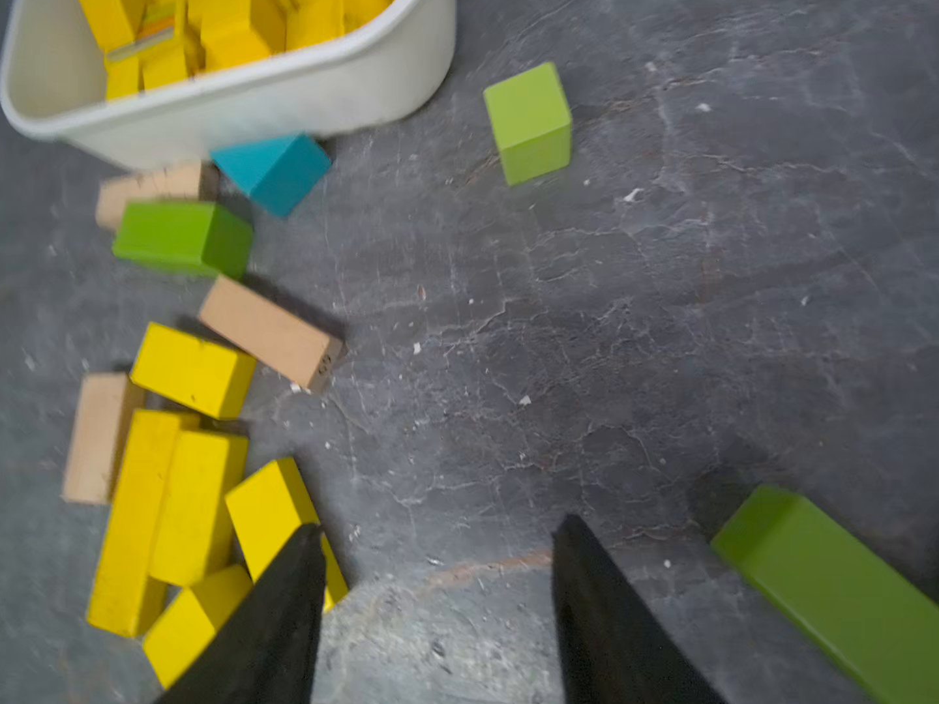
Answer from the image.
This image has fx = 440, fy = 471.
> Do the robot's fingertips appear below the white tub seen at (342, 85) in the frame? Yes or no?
yes
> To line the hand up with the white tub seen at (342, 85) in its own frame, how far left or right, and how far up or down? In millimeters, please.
left by 42 millimeters; up by 83 millimeters
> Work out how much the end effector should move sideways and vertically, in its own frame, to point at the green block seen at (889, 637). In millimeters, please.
right by 122 millimeters; down by 38 millimeters
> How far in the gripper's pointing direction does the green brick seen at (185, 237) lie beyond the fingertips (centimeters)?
about 15 centimeters
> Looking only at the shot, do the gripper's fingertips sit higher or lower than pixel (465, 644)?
higher
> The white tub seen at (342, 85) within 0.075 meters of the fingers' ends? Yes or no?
no
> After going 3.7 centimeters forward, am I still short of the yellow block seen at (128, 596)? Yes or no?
yes
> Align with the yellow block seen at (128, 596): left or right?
left
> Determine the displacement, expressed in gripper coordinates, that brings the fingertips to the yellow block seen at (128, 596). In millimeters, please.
left by 139 millimeters; down by 110 millimeters; forward by 60 millimeters
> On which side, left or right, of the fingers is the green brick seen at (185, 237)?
left
